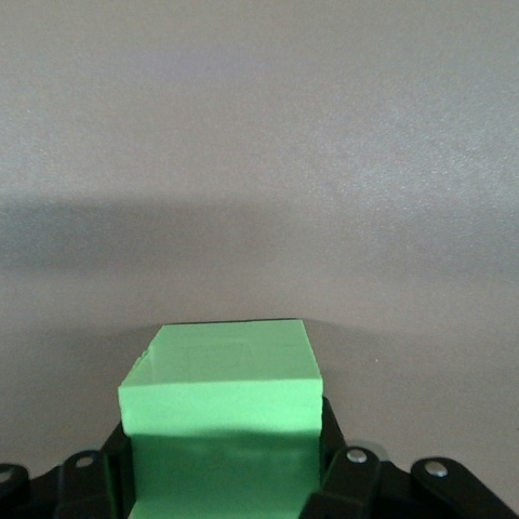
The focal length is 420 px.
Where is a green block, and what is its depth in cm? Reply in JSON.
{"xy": [220, 399], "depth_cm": 12.5}
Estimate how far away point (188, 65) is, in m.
0.17
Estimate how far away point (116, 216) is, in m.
0.18
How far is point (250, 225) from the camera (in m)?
0.18
